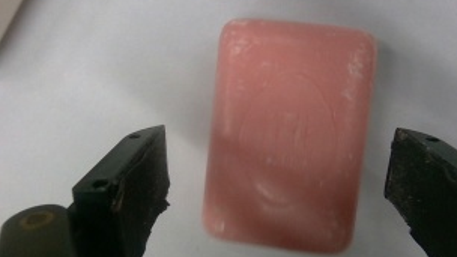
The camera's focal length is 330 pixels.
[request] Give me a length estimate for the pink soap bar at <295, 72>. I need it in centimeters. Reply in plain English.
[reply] Measured along its longest side, the pink soap bar at <295, 72> is about 7.4 cm.
